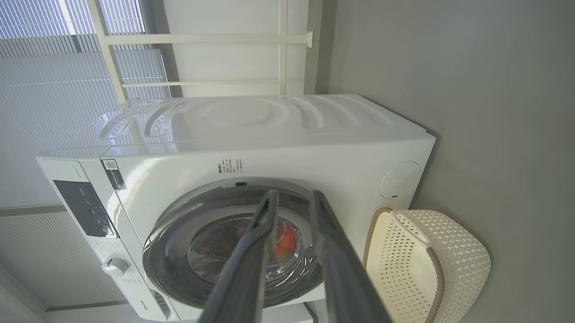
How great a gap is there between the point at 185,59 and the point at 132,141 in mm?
736

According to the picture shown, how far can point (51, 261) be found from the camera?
140.2 cm

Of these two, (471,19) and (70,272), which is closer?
(471,19)

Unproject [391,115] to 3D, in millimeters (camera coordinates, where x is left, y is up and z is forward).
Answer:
(-268, 113, 562)

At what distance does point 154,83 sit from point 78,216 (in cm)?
78.5

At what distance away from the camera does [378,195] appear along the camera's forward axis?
20.24 inches

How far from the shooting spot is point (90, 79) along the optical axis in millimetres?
1014

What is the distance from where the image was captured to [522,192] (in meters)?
0.33

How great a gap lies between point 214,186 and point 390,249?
47.2cm

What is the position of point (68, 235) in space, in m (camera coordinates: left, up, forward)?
(1.381, -0.485, 1.342)

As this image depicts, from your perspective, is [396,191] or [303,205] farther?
[396,191]

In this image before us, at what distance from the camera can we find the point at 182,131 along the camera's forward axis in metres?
0.47

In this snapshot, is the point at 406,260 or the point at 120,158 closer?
the point at 120,158

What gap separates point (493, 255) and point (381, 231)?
0.21m

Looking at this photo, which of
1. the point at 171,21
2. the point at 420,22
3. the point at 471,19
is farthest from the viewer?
the point at 171,21

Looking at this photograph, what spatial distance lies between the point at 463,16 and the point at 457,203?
361mm

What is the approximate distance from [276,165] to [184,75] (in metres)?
0.87

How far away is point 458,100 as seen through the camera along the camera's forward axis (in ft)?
1.38

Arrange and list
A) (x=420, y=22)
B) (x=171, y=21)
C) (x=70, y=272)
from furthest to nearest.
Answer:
1. (x=70, y=272)
2. (x=171, y=21)
3. (x=420, y=22)

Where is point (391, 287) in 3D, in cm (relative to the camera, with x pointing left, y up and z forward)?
(-27.3, -33.2, 56.3)

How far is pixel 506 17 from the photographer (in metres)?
0.32

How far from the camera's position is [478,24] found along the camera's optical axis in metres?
0.36

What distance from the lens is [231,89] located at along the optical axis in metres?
1.09
